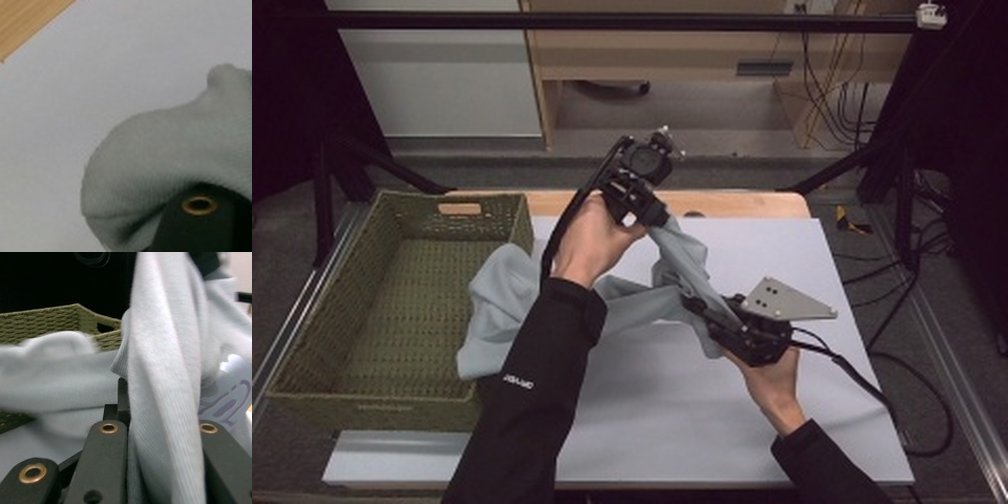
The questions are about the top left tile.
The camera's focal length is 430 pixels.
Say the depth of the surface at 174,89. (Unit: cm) Approx. 36.2cm.
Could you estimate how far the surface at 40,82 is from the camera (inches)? Approx. 15.4in.
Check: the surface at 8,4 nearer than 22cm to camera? No.
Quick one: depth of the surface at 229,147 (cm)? Approx. 8.5cm.
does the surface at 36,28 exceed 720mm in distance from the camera No.
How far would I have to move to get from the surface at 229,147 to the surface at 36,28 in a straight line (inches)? Approx. 14.7in.
